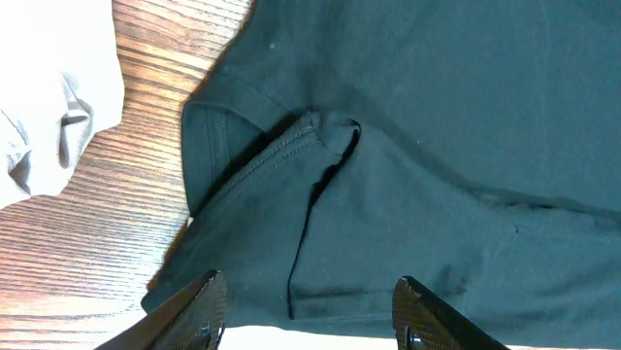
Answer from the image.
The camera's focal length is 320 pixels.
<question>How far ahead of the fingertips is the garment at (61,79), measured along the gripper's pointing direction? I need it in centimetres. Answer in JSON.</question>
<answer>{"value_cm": 6.7}</answer>
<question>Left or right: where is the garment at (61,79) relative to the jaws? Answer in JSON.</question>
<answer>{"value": "left"}</answer>
